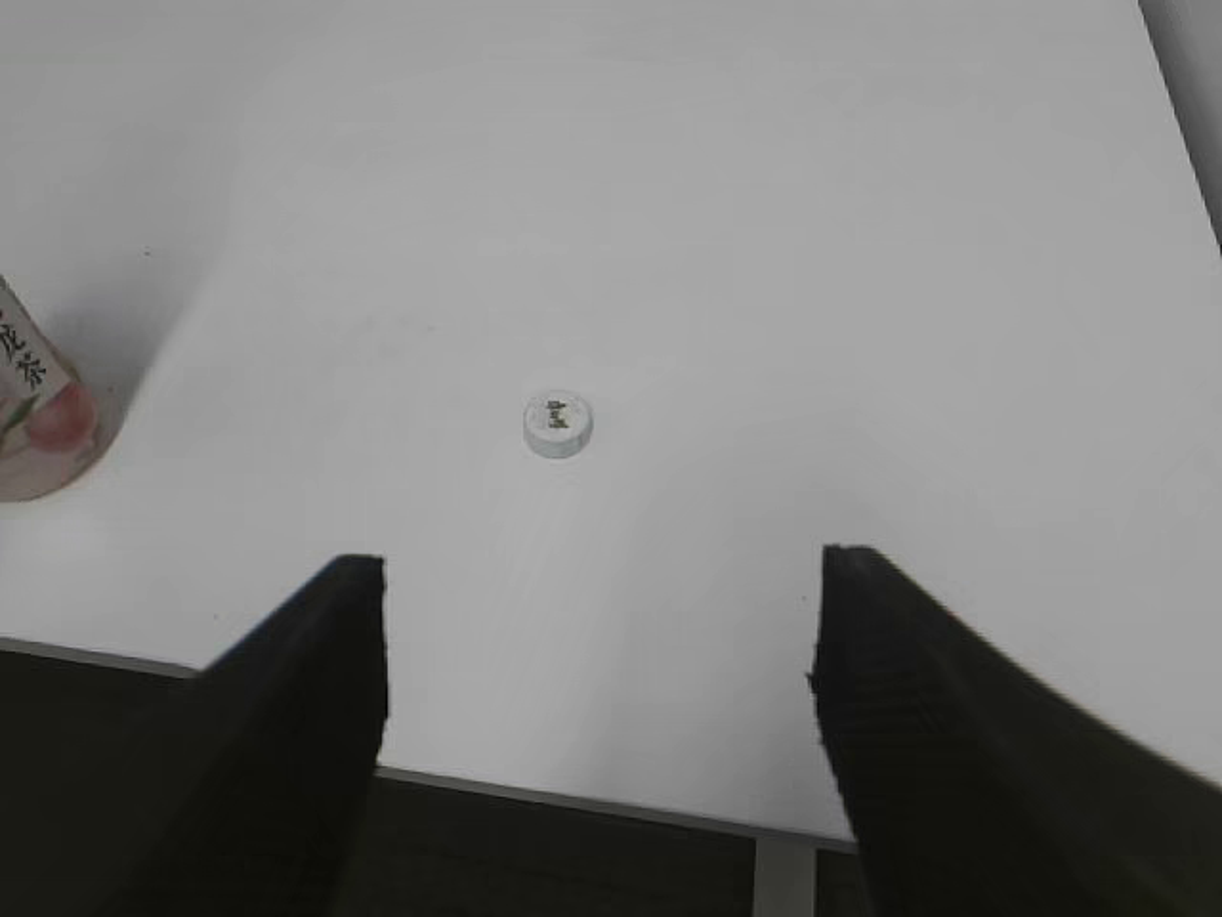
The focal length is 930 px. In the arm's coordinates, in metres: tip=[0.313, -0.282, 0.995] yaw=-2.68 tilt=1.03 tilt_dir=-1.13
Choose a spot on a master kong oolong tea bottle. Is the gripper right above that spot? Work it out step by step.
Master kong oolong tea bottle: at (35, 411)
Spot straight below the gripper: (565, 900)
Gap right in the picture ≈ -0.210 m
Gap up in the picture ≈ 0.169 m
Picture right, in the arm's axes = (cos(yaw), sin(yaw)) = (cos(-2.68), sin(-2.68)) = (-0.895, -0.445)
Picture up, in the arm's axes = (-sin(yaw), cos(yaw)) = (0.445, -0.895)
Move = gap right * picture right + gap up * picture up = -0.210 * (-0.895, -0.445) + 0.169 * (0.445, -0.895) = (0.263, -0.058) m
Goal = tip + move = (0.313, -0.282) + (0.263, -0.058) = (0.576, -0.340) m
Length of the move = sqrt(0.263^2 + (-0.058)^2) = 0.269 m
Lined up (within 0.02 m)? 0.269 >= 0.02, so no
